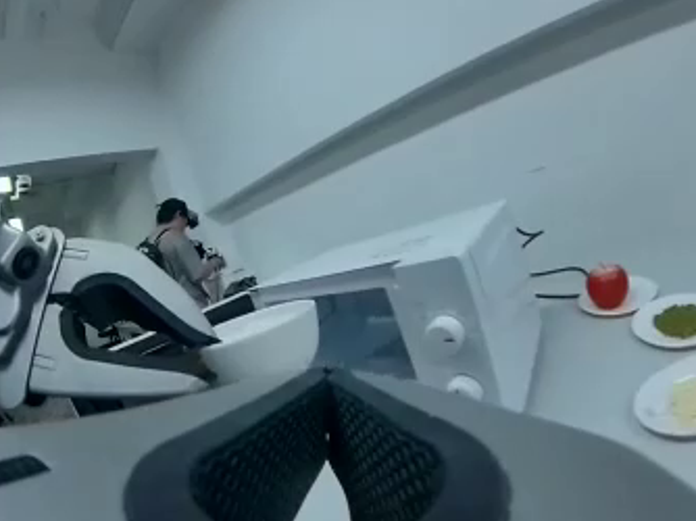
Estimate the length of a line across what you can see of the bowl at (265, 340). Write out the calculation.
Real span: about 6.9 cm
Edges: (209, 368), (317, 329)
Span in the image = sqrt((317 - 209)^2 + (368 - 329)^2) = 115 px
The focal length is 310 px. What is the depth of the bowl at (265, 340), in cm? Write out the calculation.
Depth = focal length * real span / span in the image = 310 * 6.9 / 115 = 18.6 cm
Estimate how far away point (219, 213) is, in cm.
255.7
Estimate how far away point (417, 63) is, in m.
1.256
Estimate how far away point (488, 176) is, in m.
1.317
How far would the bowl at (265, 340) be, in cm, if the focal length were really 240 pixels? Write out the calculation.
Depth = focal length * real span / span in the image = 240 * 6.9 / 115 = 14.4 cm
